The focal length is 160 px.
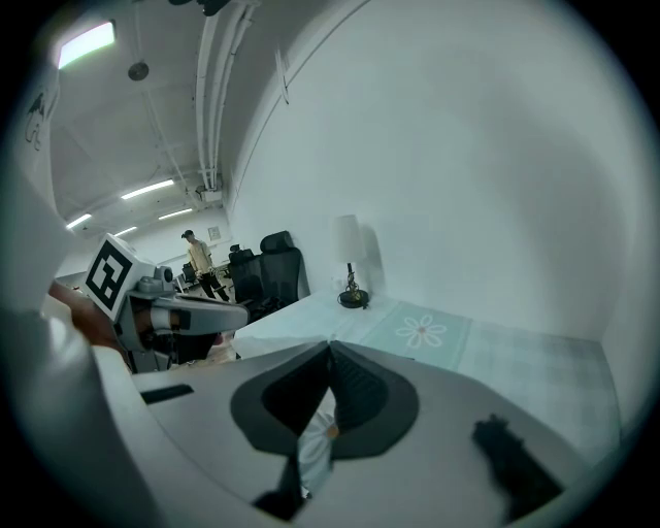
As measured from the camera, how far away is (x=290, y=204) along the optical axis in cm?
110.1

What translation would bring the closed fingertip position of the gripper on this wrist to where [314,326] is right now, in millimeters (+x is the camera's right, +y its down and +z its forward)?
(-56, 182, 463)

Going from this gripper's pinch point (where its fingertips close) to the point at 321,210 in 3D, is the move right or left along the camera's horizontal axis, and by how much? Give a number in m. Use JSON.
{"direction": "left", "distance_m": 0.045}

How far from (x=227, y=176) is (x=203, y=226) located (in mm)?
2486

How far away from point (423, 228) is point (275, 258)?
1150 mm

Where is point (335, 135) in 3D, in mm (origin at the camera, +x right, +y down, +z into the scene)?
(23, -587, 589)

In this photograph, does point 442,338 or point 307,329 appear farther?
point 307,329

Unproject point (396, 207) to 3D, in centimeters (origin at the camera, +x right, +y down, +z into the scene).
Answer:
(23.2, -20.1, 50.7)

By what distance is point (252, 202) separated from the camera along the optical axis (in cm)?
189.4

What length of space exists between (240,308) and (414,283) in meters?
0.559

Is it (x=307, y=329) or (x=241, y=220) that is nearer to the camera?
(x=307, y=329)

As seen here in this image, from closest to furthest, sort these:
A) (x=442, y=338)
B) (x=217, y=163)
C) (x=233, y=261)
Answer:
(x=442, y=338) → (x=233, y=261) → (x=217, y=163)

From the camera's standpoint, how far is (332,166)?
0.670 m

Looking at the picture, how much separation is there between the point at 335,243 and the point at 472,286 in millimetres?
483

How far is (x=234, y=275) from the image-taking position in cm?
183.9

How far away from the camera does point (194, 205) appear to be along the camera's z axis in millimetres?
3972

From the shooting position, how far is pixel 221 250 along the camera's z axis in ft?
15.234

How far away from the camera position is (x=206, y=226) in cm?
444.0

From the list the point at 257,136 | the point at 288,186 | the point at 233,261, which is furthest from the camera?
the point at 233,261

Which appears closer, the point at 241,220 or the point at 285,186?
the point at 285,186

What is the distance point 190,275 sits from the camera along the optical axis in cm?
449.1

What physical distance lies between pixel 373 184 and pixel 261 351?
73.3 cm

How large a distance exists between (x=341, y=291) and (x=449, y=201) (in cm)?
61.1

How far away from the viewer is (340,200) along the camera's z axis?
702 millimetres

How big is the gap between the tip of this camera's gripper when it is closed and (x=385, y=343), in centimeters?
39.3

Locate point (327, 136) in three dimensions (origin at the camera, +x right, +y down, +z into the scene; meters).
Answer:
(-0.016, -0.617, 0.626)

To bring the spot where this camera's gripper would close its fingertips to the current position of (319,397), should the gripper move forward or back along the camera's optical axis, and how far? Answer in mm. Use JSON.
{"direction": "back", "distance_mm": 19}
